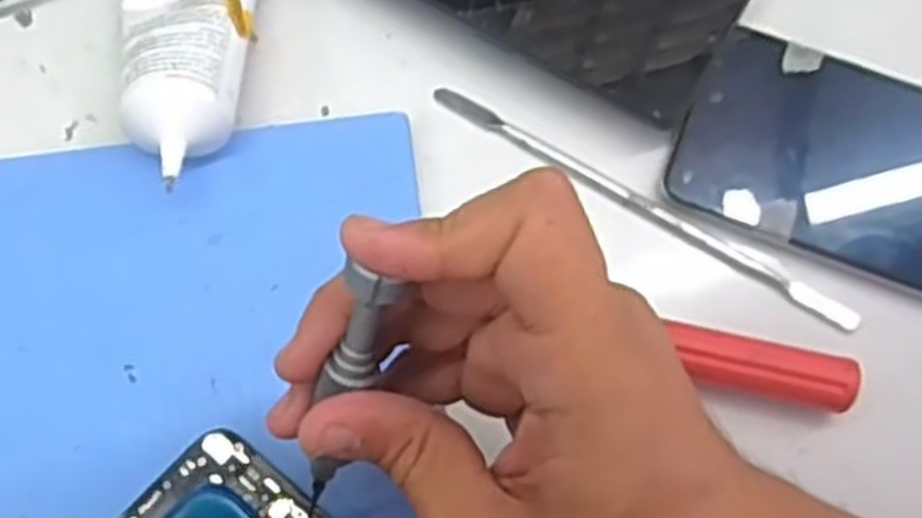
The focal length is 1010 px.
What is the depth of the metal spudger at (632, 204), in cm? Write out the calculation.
Opposite edges: (436, 88), (859, 326)
True span: about 17.4 cm
Span in pixels = sqrt((859 - 436)^2 + (326 - 88)^2) = 485 px
Depth = focal length * true span / span in pixels = 1010 * 17.4 / 485 = 36.2 cm
